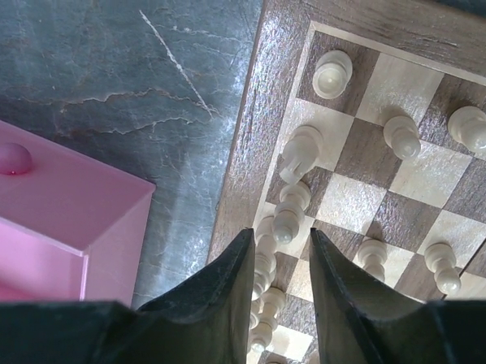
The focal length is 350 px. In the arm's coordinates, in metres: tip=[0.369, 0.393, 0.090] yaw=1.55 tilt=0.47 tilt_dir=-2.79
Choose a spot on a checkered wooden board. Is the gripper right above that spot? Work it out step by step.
Checkered wooden board: at (484, 202)
Going straight down, the gripper lands at: (296, 195)
Gap right in the picture ≈ 0.095 m
Gap up in the picture ≈ 0.001 m
Picture right, in the arm's axes = (cos(yaw), sin(yaw)) = (cos(1.55), sin(1.55)) = (0.021, 1.000)
Picture up, in the arm's axes = (-sin(yaw), cos(yaw)) = (-1.000, 0.021)
Move = gap right × picture right + gap up × picture up = 0.095 × (0.021, 1.000) + 0.001 × (-1.000, 0.021) = (0.001, 0.095) m
New position = tip + move = (0.369, 0.393) + (0.001, 0.095) = (0.370, 0.488) m
Distance to move = √(0.001² + 0.095²) = 0.095 m
Lined up (within 0.02 m)? 0.095 ≥ 0.02, so no
